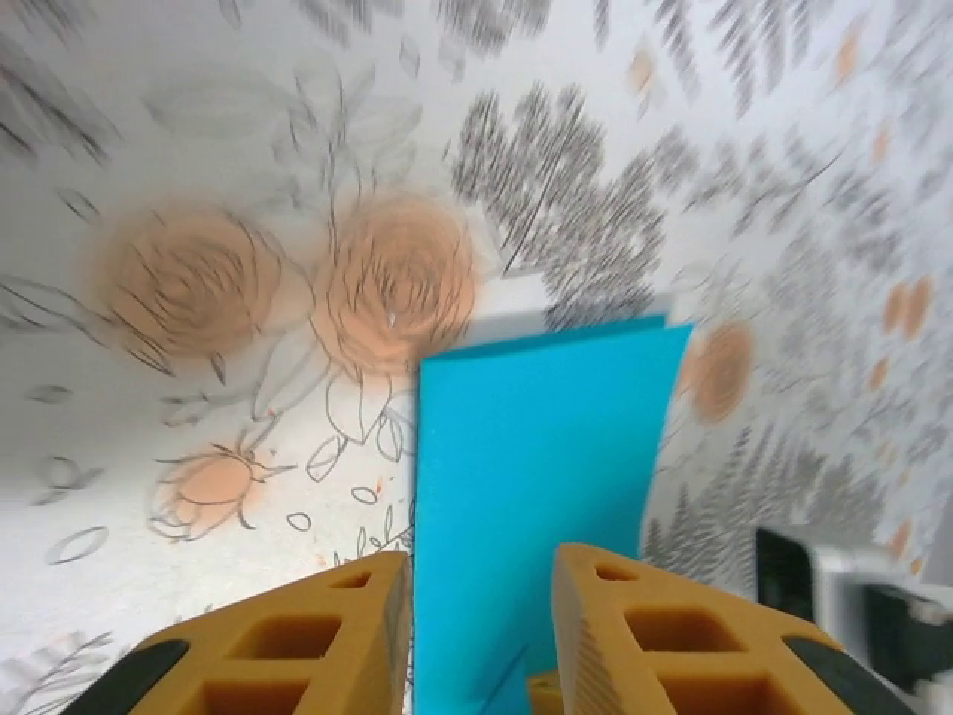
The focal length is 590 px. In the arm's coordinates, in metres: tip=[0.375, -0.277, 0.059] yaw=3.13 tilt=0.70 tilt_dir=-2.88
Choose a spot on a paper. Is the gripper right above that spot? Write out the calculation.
Paper: pixel (541, 425)
Spot straight below the gripper: (346, 473)
Gap right in the image ≈ 0.058 m
Gap up in the image ≈ -0.003 m
Image right, in the arm's axes = (cos(yaw), sin(yaw)) = (cos(3.13), sin(3.13)) = (-1.000, 0.012)
Image up, in the arm's axes = (-sin(yaw), cos(yaw)) = (-0.012, -1.000)
Move = gap right × image right + gap up × image up = 0.058 × (-1.000, 0.012) + (-0.003) × (-0.012, -1.000) = (-0.058, 0.004) m
New position = tip + move = (0.375, -0.277) + (-0.058, 0.004) = (0.317, -0.273) m
Distance to move = √((-0.058)² + 0.004²) = 0.058 m
Lined up (within 0.02 m)? 0.058 ≥ 0.02, so no
